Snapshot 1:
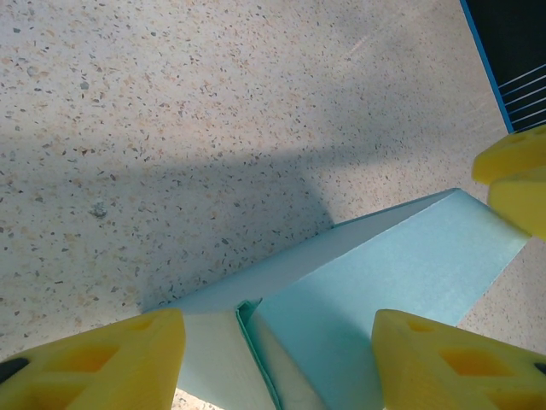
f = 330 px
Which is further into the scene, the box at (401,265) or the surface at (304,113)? The surface at (304,113)
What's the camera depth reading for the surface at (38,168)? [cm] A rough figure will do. 16 cm
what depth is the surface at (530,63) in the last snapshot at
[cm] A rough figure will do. 59 cm
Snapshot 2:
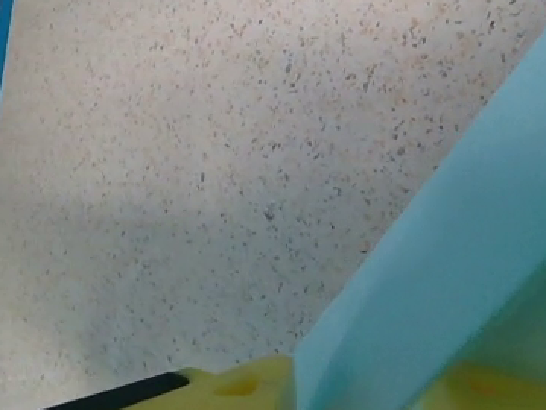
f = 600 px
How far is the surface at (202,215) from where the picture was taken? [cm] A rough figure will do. 34 cm
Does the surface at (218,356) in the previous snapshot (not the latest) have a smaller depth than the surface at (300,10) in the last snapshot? Yes
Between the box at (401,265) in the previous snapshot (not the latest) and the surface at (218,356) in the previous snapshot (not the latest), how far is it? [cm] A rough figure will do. 7 cm
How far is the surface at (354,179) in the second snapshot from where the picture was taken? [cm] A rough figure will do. 25 cm
